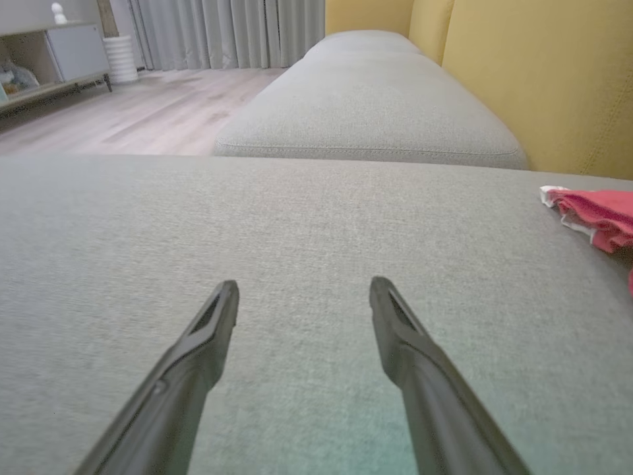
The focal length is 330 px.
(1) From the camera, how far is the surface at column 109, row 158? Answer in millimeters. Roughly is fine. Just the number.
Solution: 407
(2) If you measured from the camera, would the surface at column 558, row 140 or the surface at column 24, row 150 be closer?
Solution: surface at column 558, row 140
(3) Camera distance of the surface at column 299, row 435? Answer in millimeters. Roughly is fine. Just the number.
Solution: 131
